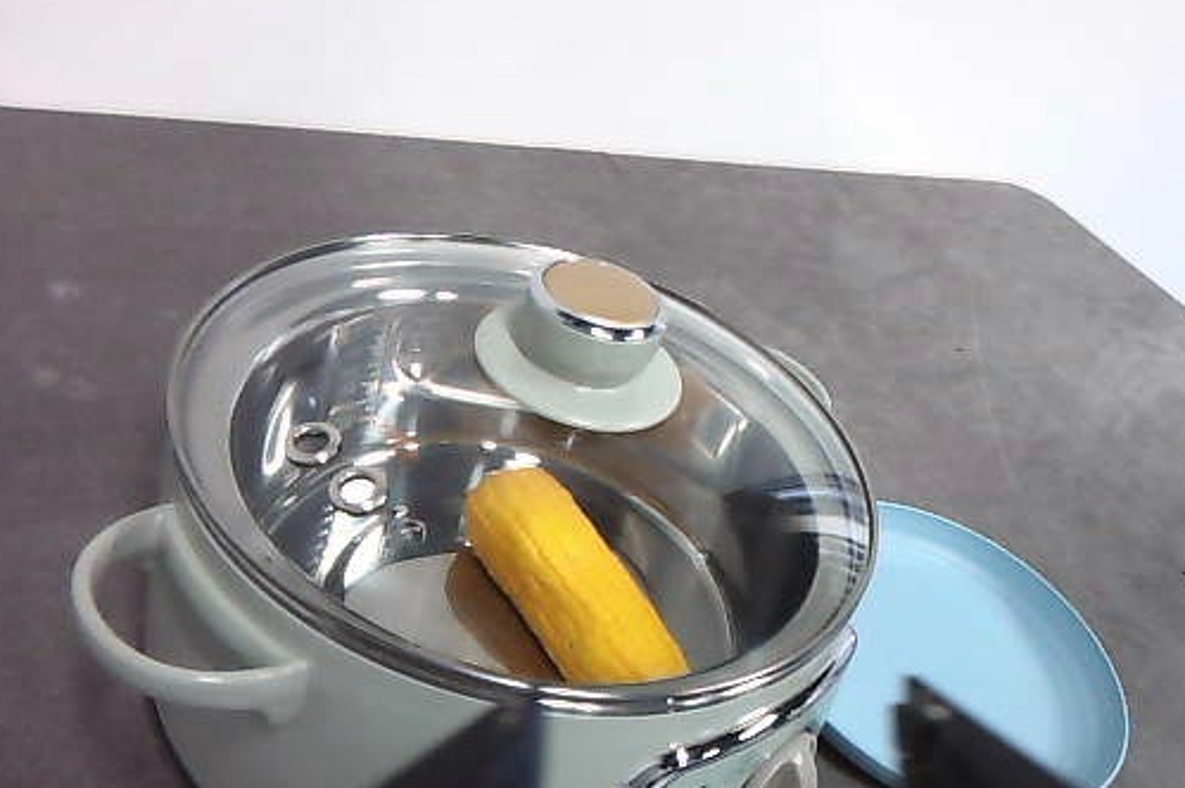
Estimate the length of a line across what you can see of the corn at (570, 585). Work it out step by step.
Physical size ≈ 4.1 cm
Opposite edges: (525, 619), (613, 554)
Size in the image = √((613 − 525)² + (619 − 554)²) = 109 px
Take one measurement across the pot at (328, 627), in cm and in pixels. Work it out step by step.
Physical size ≈ 21.0 cm
Opposite edges: (165, 480), (838, 666)
Size in the image = √((838 − 165)² + (666 − 480)²) = 698 px
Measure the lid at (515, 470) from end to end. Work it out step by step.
Physical size ≈ 24.0 cm
Opposite edges: (166, 417), (873, 525)
Size in the image = √((873 − 166)² + (525 − 417)²) = 715 px
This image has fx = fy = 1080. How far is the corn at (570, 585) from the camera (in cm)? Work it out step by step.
Distance = focal length × physical size / size in the image = 1080 × 4.1 / 109 = 40.6 cm
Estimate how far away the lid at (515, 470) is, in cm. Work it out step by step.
Distance = focal length × physical size / size in the image = 1080 × 24.0 / 715 = 36.3 cm
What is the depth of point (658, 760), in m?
0.311
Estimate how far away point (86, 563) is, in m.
0.292
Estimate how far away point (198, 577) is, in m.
0.302
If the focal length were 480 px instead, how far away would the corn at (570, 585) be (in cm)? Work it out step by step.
Distance = focal length × physical size / size in the image = 480 × 4.1 / 109 = 18.1 cm
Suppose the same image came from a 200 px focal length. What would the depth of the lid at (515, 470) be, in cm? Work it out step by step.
Distance = focal length × physical size / size in the image = 200 × 24.0 / 715 = 6.7 cm
